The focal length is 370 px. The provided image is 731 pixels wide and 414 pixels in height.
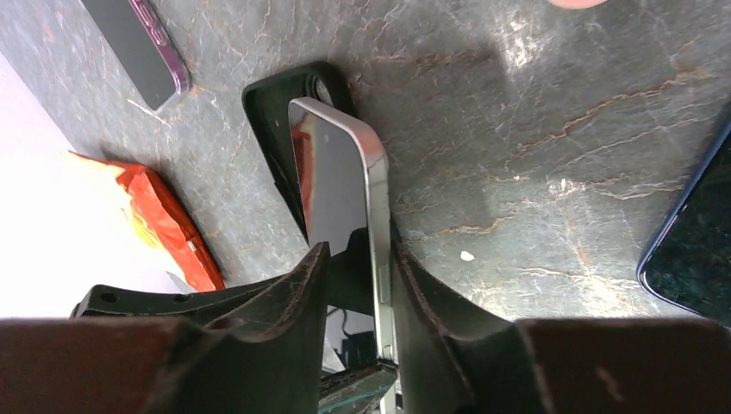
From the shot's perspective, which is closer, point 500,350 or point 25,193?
point 500,350

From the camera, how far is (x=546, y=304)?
172 mm

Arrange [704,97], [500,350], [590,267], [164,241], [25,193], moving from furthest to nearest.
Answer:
[25,193] > [164,241] > [590,267] > [704,97] > [500,350]

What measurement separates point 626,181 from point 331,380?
127 mm

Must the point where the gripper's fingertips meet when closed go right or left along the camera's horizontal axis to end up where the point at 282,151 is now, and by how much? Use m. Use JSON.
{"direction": "left", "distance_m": 0.048}

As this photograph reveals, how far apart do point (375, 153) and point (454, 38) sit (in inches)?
2.17

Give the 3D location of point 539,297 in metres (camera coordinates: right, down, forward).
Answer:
(0.082, 0.042, 0.172)

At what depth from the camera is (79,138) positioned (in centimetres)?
53.4

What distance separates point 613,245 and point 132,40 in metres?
0.310

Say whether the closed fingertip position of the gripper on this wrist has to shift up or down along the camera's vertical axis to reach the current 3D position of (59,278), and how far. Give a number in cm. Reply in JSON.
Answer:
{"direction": "down", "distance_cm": 9.8}

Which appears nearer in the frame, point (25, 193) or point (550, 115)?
point (550, 115)

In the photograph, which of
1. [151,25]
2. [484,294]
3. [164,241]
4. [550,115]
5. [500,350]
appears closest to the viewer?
[500,350]

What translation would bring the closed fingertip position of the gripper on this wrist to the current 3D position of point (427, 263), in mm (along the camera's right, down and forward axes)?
(38, 14, 60)

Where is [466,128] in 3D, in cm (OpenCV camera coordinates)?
(4.2, -3.2, 15.0)

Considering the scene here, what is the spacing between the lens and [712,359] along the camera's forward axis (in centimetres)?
3.2

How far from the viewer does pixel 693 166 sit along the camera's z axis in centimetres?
11.0

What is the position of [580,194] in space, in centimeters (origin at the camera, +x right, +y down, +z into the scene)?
(7.9, -0.5, 13.5)

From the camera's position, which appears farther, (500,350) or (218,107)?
(218,107)

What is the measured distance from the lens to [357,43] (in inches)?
6.30

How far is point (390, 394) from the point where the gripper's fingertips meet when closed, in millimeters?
63

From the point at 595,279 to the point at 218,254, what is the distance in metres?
0.381

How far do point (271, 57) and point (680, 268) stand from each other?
0.198 metres

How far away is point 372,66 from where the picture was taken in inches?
6.36

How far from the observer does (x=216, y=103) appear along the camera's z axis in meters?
0.255

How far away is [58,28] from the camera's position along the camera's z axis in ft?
1.182

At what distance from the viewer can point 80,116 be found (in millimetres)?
473

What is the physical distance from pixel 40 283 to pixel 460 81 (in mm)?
731
